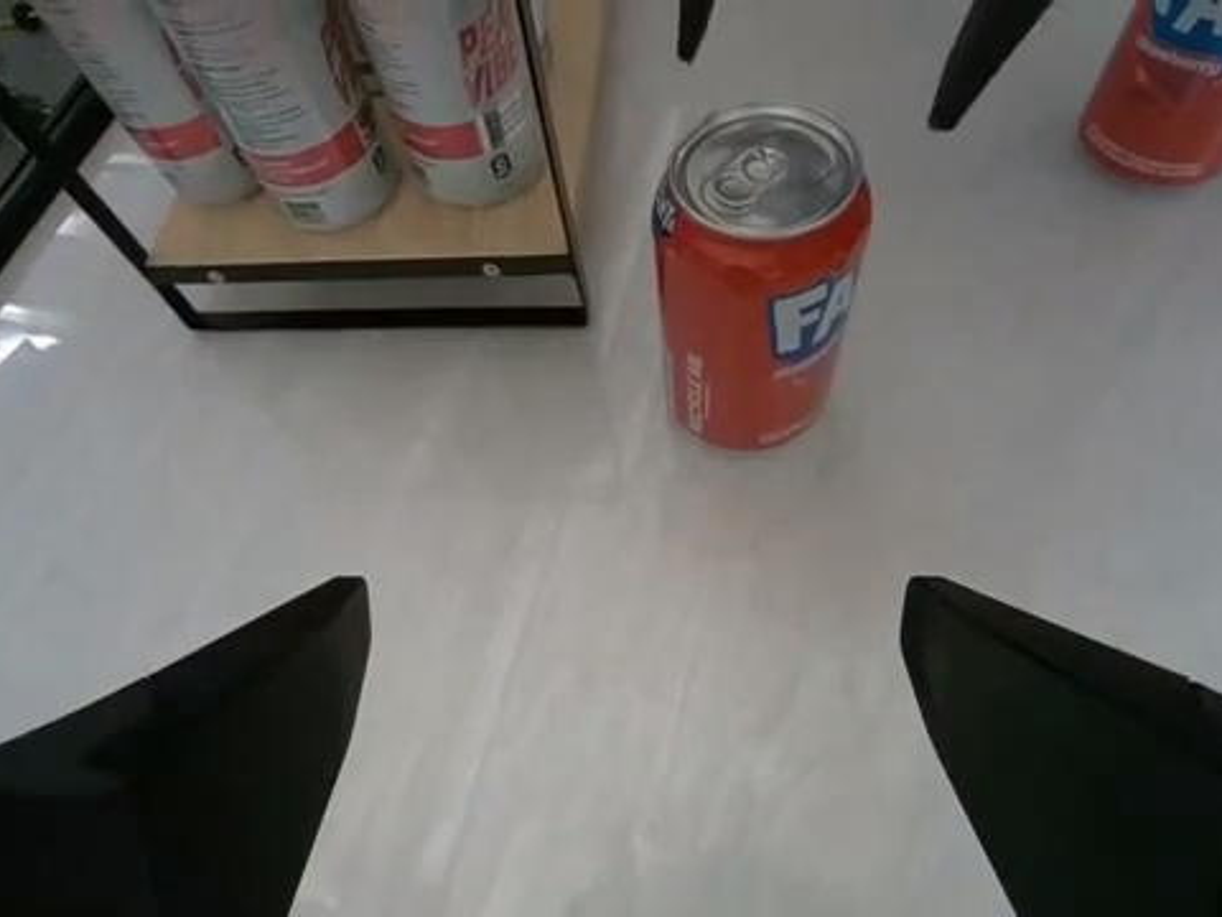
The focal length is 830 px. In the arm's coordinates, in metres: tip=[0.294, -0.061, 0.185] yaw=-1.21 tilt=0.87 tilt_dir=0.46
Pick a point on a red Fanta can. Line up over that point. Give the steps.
Red Fanta can: at (1210, 59)
Where the gripper would land: (655, 805)
Gap right in the picture: about 0.219 m
Gap up in the picture: about 0.239 m
Picture right, in the arm's axes = (cos(yaw), sin(yaw)) = (cos(-1.21), sin(-1.21)) = (0.353, -0.936)
Picture up, in the arm's axes = (-sin(yaw), cos(yaw)) = (0.936, 0.353)
Move = gap right * picture right + gap up * picture up = 0.219 * (0.353, -0.936) + 0.239 * (0.936, 0.353) = (0.301, -0.121) m
Goal = tip + move = (0.294, -0.061) + (0.301, -0.121) = (0.595, -0.182) m
Length of the move = sqrt(0.301^2 + (-0.121)^2) = 0.324 m
Lined up already (within 0.02 m)? 0.324 >= 0.02, so no
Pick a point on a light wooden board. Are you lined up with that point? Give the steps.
Light wooden board: at (215, 238)
Where the gripper would land: (655, 805)
Gap right in the picture: about -0.179 m
Gap up in the picture: about 0.232 m
Picture right, in the arm's axes = (cos(yaw), sin(yaw)) = (cos(-1.21), sin(-1.21)) = (0.353, -0.936)
Picture up, in the arm's axes = (-sin(yaw), cos(yaw)) = (0.936, 0.353)
Move = gap right * picture right + gap up * picture up = -0.179 * (0.353, -0.936) + 0.232 * (0.936, 0.353) = (0.154, 0.249) m
Goal = tip + move = (0.294, -0.061) + (0.154, 0.249) = (0.448, 0.188) m
Length of the move = sqrt(0.154^2 + 0.249^2) = 0.293 m
Lined up (within 0.02 m)? 0.293 >= 0.02, so no
